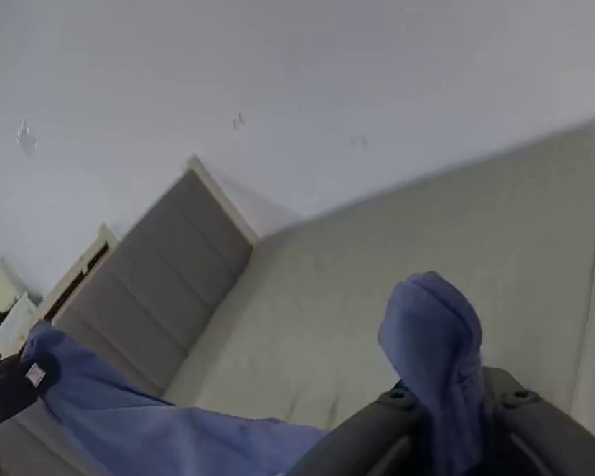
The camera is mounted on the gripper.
[request] Who is nearer to the camera, the spot at 128,259 or the spot at 547,274?
[reply] the spot at 547,274
[request] What is the depth value of the spot at 453,282 (feet)? Round it.
[reply] about 2 feet
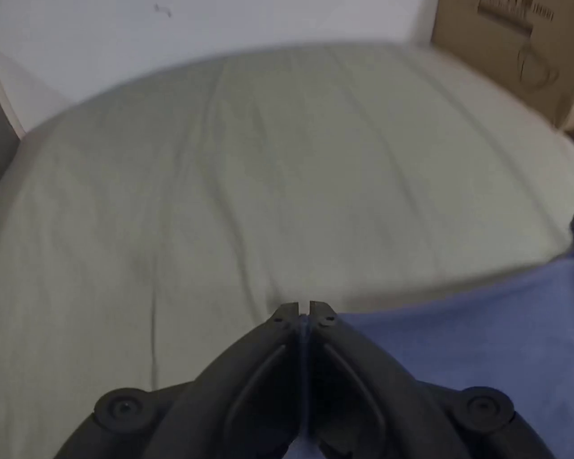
[request] Who is nearer to the camera, the spot at 279,207 or the spot at 438,92?
[reply] the spot at 279,207
[request] What is the depth value of the spot at 273,133 (feet)? Round it.
[reply] about 1 foot
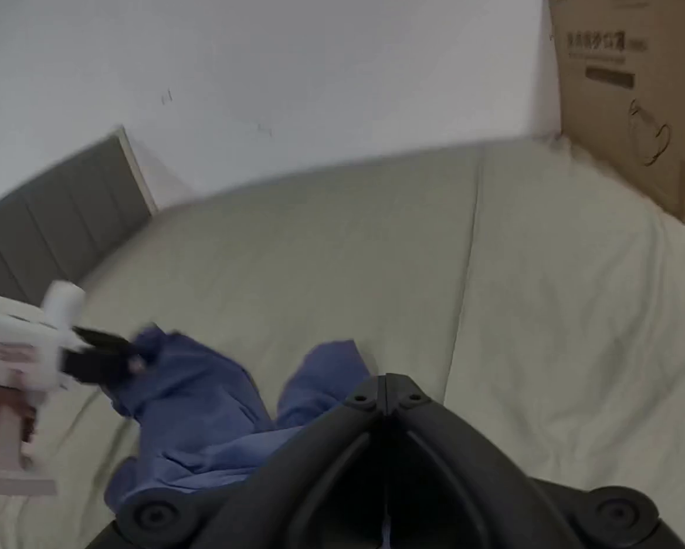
[request] Who is nearer to the camera, the spot at 142,144 or the spot at 100,297?
[reply] the spot at 100,297
[request] What is the depth value of the spot at 160,59 (feet)? Round it.
[reply] about 3 feet
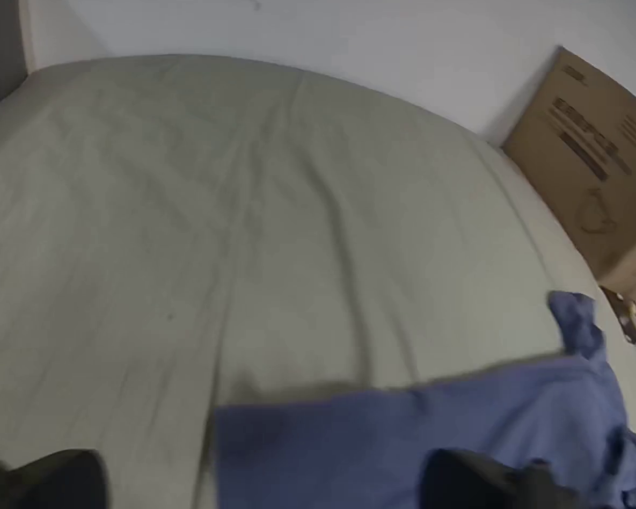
[request] Who is nearer to the camera, the spot at 357,263 or the spot at 511,188?
[reply] the spot at 357,263
